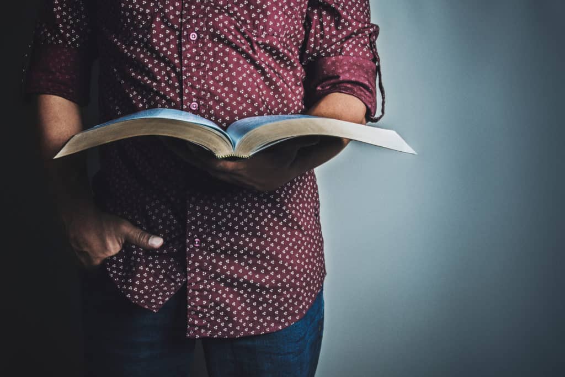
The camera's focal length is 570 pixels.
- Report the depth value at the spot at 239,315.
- I'd say 77.3 cm.
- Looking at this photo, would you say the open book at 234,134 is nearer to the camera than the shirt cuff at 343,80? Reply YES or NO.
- YES
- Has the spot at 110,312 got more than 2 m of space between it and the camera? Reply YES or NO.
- NO
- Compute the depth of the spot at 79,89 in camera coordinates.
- Looks like 82.8 cm.
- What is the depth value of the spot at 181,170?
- 76.5 cm, roughly.
